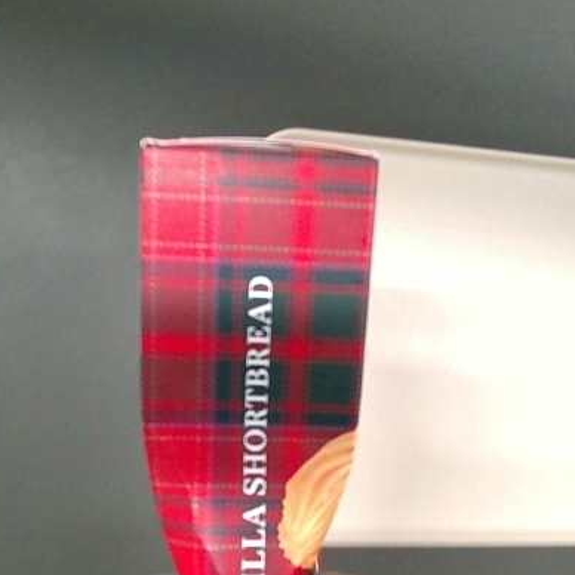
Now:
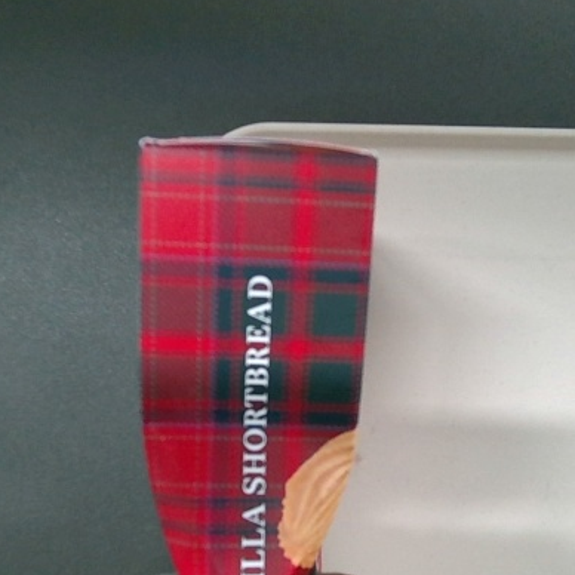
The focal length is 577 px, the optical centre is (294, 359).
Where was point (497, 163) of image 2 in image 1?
[437, 162]
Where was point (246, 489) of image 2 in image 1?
moved
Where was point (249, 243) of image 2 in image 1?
moved
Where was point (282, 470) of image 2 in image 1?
moved
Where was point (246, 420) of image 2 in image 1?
moved
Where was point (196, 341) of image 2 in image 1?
moved
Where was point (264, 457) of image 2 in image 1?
moved
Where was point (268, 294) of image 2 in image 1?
moved
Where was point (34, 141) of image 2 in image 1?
[146, 121]
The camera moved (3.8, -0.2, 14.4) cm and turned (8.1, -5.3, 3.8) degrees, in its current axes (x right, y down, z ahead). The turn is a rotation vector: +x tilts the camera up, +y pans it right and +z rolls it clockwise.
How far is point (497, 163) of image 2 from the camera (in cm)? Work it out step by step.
Same point in image 1: (437, 162)
Lens distortion: small
With the camera's turn undone = (437, 162) rotated by (-8.1, 5.3, -3.8) degrees = (478, 235)
Parallax in y = 235 - 163 = 72 px
Pixels from centre = 235 - 359 = -124 px
Depth = (focal length × move down - pixels from centre × move ahead) / parallax = (577 × (-0.2) - (-124) × 14.4) / 72 = (-115.4 - (-1785.6)) / 72 = 1670.2 / 72 = 23.2 cm
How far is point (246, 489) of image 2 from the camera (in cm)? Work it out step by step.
Same point in image 1: it moved, so can't triangulate
Estimated depth ≈ 10.4 cm
